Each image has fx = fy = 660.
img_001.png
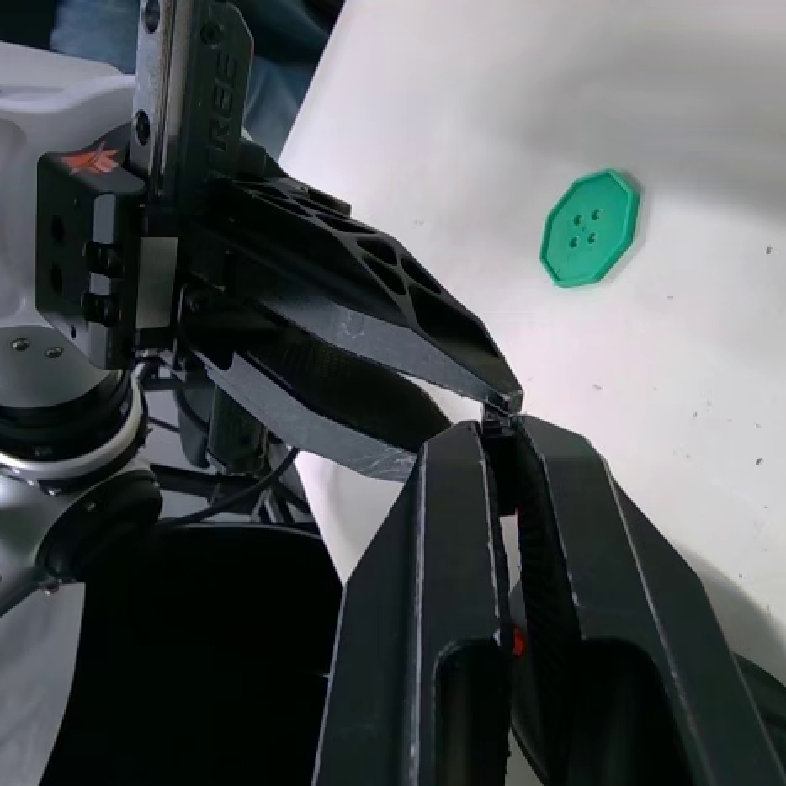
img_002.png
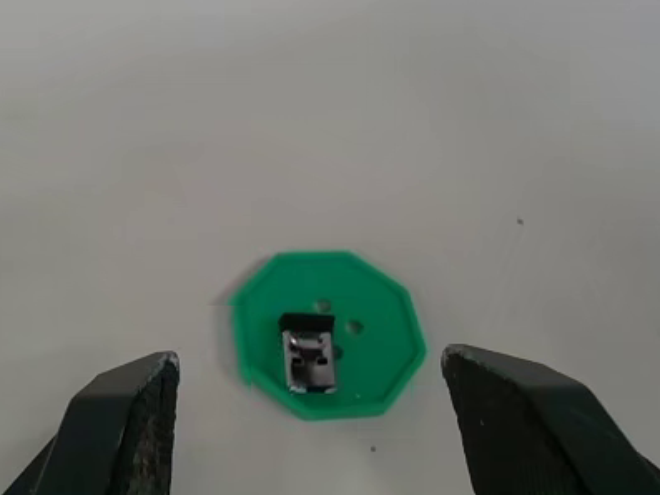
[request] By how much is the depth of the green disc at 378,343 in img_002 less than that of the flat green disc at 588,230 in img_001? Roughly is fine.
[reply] 9 centimetres
